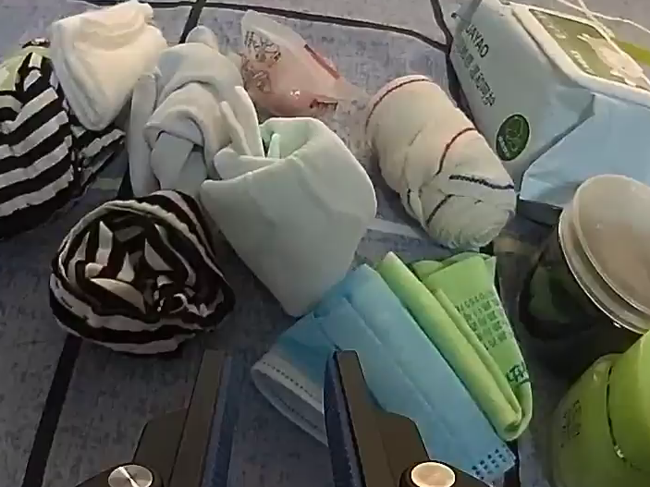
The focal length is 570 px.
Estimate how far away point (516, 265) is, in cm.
23.9
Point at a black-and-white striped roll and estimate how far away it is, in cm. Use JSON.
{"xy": [136, 273], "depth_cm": 19.1}
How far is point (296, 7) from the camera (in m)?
0.353
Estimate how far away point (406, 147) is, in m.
0.233
